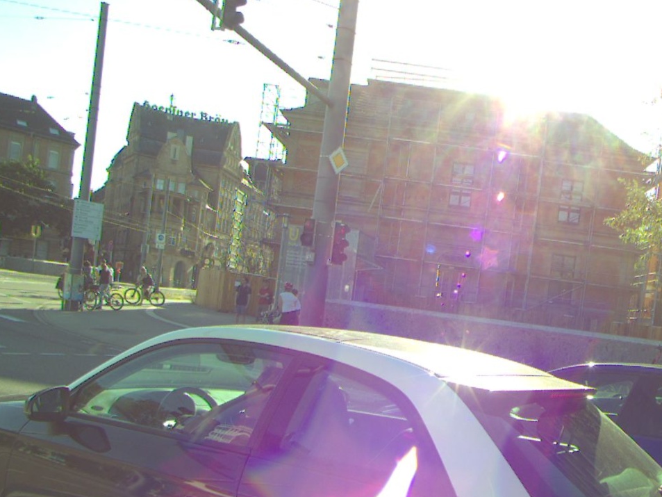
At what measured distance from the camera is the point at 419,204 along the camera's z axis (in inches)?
1480

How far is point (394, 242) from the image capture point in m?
38.4

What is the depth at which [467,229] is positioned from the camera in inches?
1425

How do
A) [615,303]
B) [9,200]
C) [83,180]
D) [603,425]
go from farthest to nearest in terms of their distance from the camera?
[9,200]
[615,303]
[83,180]
[603,425]

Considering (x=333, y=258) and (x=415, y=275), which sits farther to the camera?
(x=415, y=275)

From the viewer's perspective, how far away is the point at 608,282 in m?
36.1

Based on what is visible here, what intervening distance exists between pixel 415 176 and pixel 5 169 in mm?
57319

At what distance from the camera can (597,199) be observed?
120ft

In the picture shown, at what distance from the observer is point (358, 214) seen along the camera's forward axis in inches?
1486

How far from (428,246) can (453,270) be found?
189 cm

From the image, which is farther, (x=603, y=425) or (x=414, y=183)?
(x=414, y=183)

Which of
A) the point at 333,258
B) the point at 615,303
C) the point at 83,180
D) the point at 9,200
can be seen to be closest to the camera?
the point at 333,258

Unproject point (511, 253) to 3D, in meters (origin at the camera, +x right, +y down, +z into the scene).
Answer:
(10.09, 0.18, 37.21)

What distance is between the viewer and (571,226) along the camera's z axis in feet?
121

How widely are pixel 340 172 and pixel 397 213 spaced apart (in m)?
24.6

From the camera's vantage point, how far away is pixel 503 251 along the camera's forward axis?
119 ft

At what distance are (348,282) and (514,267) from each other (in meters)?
12.0

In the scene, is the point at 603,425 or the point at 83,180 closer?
the point at 603,425

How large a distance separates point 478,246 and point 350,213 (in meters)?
7.15

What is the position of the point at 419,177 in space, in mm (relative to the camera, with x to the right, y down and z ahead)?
(4924, -3726, 37702)

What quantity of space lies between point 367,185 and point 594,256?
13.2 metres

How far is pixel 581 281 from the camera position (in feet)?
116

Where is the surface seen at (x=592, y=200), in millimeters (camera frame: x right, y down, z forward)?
(14476, -2656, 36654)
